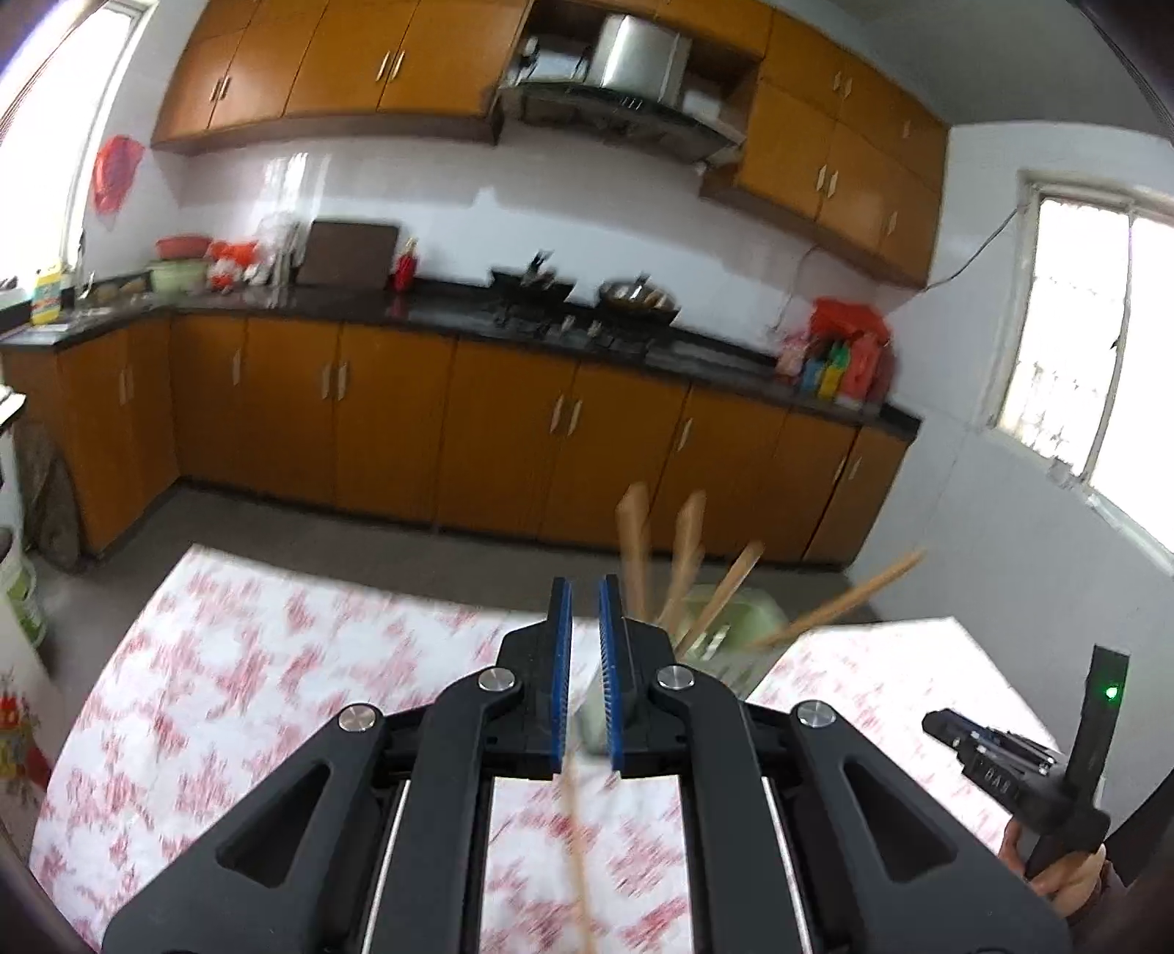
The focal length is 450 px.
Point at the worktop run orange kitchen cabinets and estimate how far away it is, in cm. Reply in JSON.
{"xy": [513, 410], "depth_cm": 140.0}
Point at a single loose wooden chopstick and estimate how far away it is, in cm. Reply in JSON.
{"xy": [579, 859], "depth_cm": 23.8}
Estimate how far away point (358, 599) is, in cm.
41.2
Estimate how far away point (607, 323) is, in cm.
159.9
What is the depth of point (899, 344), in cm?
176.7
